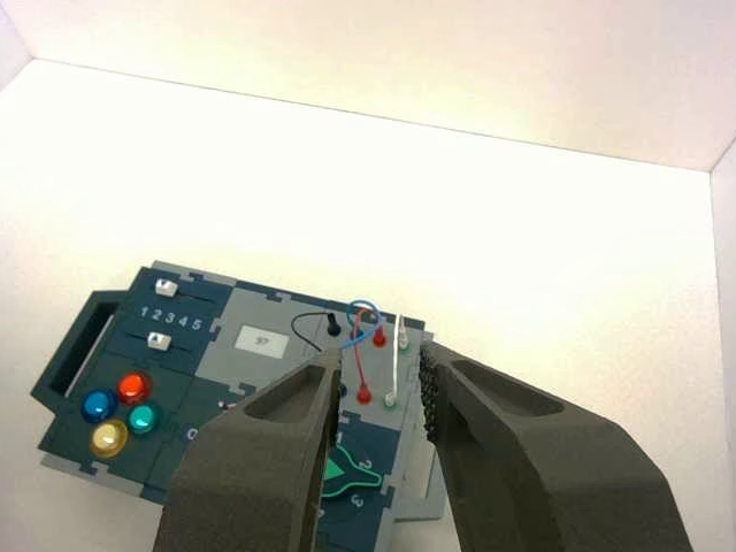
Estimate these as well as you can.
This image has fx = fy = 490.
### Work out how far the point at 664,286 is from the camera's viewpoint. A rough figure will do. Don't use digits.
fifty-nine centimetres

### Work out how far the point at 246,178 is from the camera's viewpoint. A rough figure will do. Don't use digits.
seventy centimetres

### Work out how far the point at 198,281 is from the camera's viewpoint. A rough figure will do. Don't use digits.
fifty-one centimetres

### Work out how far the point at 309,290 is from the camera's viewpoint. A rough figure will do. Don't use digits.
sixty centimetres

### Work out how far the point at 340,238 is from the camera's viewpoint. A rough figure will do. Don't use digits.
sixty-four centimetres

